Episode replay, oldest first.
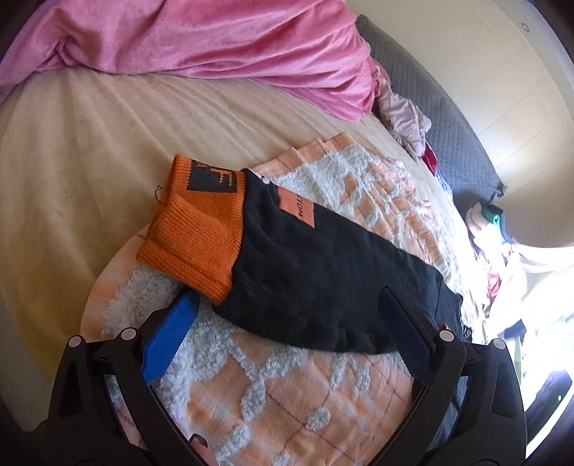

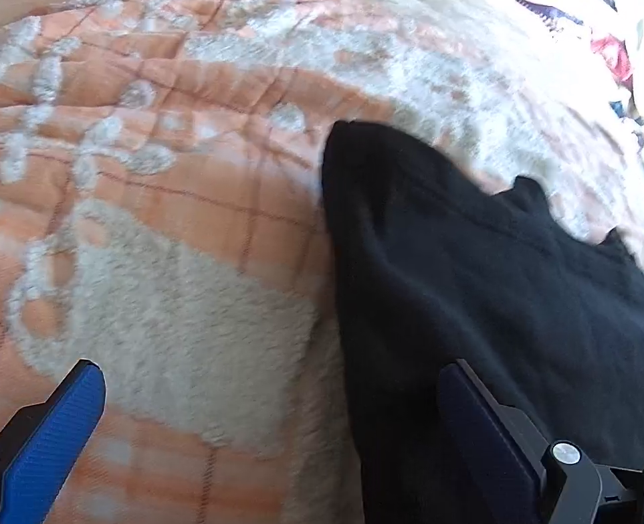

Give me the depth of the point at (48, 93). 15.0 cm
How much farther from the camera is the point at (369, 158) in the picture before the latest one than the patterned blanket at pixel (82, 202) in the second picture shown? 16.1 cm
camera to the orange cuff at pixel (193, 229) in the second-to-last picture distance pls 10.3 cm
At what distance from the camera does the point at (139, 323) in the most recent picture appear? 12.8 cm
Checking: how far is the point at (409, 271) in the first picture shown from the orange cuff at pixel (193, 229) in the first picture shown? 25.4 cm
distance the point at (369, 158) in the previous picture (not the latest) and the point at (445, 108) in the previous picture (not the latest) 192.3 cm
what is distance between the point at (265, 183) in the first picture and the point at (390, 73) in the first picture 207.0 cm
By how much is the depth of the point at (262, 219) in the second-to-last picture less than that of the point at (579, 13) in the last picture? 100.3 cm
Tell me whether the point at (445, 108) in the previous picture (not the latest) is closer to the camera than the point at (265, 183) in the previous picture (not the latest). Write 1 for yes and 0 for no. 0
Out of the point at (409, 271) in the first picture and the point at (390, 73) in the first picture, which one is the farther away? The point at (390, 73) in the first picture
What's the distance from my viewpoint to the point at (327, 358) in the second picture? 15.1 cm
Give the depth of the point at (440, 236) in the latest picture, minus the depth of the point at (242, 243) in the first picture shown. 4.4 cm
